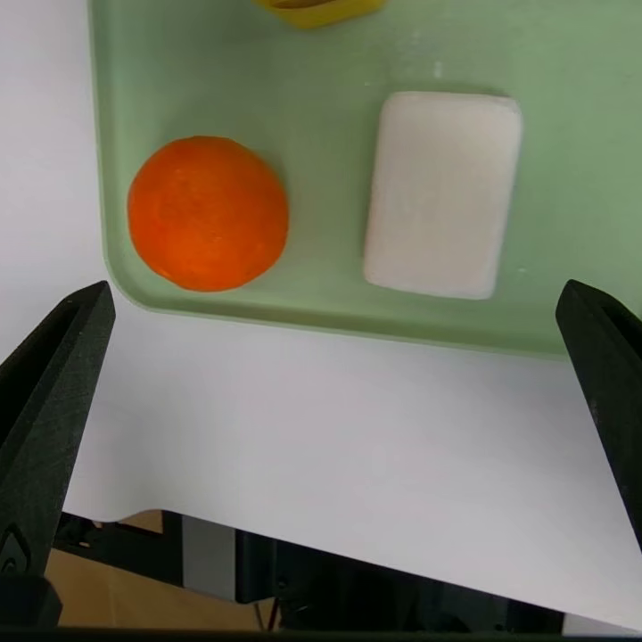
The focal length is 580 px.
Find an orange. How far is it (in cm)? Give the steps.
Position in the image: (205, 190)
Opposite edges: (128, 214), (288, 214)
Apparent size = 288 - 128 = 160 px
Real size ≈ 7.2 cm
Depth = focal length · real size / apparent size = 580 · 7.2 / 160 = 26.1 cm
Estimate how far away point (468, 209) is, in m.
0.245
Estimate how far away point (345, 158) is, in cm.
28.6
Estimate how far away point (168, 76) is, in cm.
31.1
